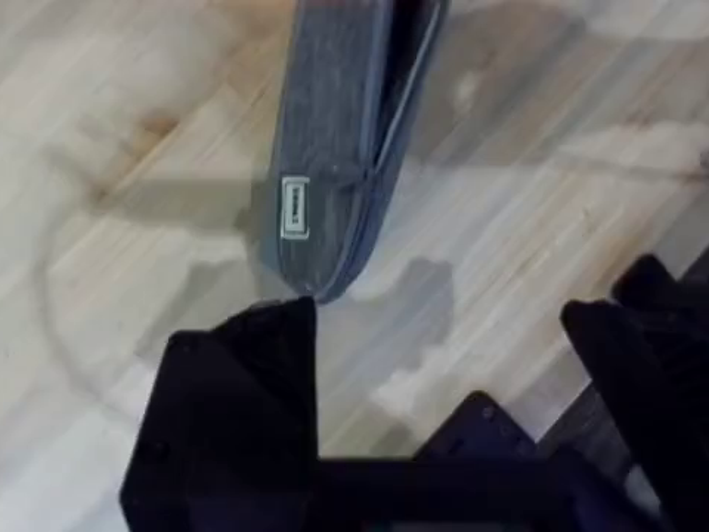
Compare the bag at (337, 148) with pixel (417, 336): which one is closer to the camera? The bag at (337, 148) is nearer the lens.
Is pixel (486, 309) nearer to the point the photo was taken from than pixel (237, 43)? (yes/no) no
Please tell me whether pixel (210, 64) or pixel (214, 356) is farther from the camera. Looks like pixel (210, 64).
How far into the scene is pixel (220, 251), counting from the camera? 14.2 inches or so.
